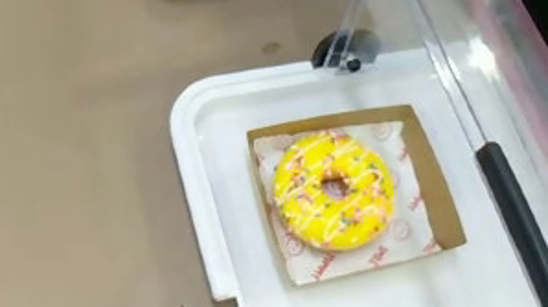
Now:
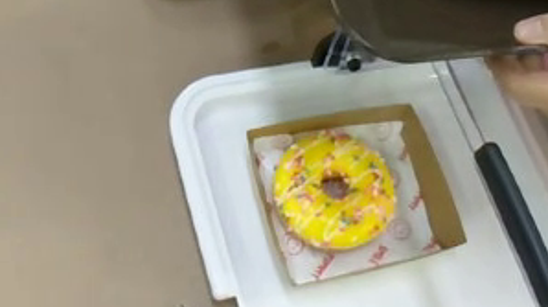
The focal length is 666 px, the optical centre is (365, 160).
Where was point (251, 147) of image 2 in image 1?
[251, 148]
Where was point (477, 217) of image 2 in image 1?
[478, 217]
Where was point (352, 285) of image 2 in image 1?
[352, 286]
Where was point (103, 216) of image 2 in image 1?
[104, 216]
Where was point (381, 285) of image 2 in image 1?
[381, 286]
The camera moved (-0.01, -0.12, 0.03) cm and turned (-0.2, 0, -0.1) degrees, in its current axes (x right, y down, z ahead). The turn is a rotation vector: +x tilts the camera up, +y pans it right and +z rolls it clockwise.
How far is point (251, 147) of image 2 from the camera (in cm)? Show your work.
In image 1: (251, 148)
Lens distortion: small
Without the rotation = (251, 148) rotated by (0.2, 0, 0.1) degrees = (251, 145)
Disparity in y = 145 − 147 = -2 px, too small to triangulate
Depth by eye ≈ 51.0 cm
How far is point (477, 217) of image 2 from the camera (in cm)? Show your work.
In image 1: (478, 217)
Lens distortion: small
Without the rotation = (478, 217) rotated by (0.2, 0, 0.1) degrees = (478, 215)
Disparity in y = 215 − 217 = -2 px, too small to triangulate
Depth by eye ≈ 54.9 cm
